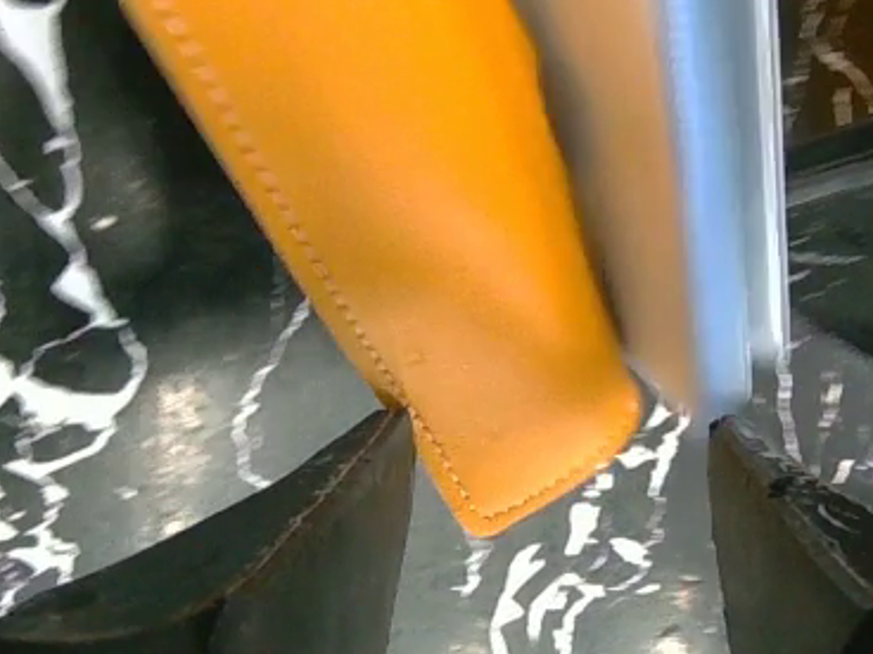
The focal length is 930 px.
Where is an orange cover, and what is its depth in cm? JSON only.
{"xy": [323, 17], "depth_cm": 12.7}
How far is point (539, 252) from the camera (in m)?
0.15
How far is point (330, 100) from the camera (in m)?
0.13
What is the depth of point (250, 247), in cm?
17.1
